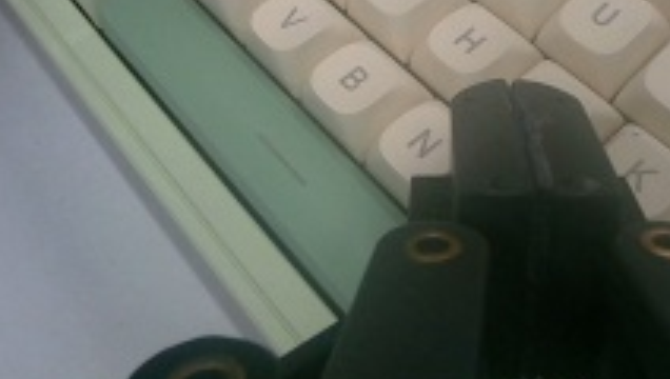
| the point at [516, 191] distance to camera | 0.075 metres |
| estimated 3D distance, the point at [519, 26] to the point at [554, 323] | 0.063 metres |
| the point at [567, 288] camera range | 0.075 metres |
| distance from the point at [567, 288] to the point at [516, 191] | 0.013 metres |
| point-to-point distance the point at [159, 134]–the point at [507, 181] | 0.079 metres |
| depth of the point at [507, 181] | 0.076 metres |
